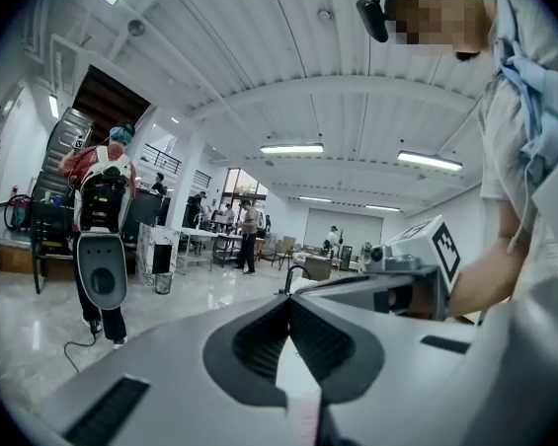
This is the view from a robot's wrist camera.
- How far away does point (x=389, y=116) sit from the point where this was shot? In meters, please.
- Depth: 1.470 m.
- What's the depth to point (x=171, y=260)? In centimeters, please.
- Looks like 189.6 cm.
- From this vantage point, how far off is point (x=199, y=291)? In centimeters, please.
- The depth is 193.0 cm.
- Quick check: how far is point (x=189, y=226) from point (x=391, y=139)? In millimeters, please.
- I'd say 4204 mm.
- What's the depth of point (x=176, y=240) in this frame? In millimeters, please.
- The depth is 1957 mm.
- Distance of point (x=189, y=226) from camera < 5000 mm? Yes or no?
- Yes
